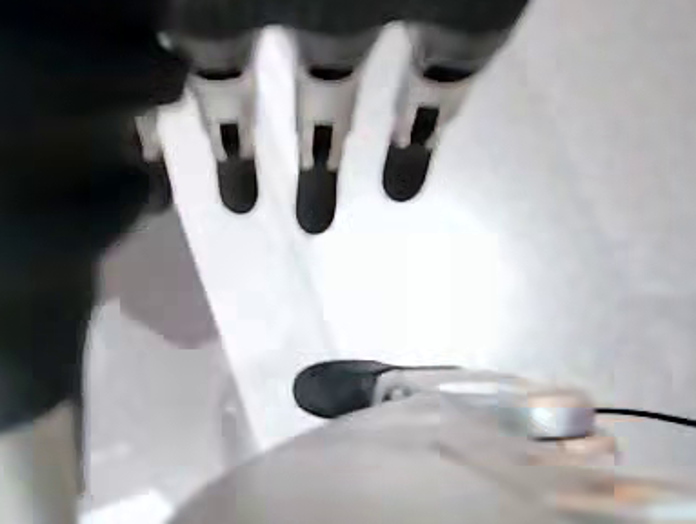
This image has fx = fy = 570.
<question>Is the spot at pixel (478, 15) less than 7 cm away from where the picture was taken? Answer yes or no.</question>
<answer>No</answer>
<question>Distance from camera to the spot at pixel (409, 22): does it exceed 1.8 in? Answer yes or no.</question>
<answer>Yes</answer>
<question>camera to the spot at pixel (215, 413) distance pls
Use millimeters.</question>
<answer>~666 mm</answer>
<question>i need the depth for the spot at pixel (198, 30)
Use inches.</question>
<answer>~3.4 in</answer>
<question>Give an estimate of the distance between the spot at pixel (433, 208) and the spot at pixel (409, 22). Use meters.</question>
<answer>~0.593 m</answer>
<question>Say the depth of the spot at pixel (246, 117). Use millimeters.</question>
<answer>~152 mm</answer>
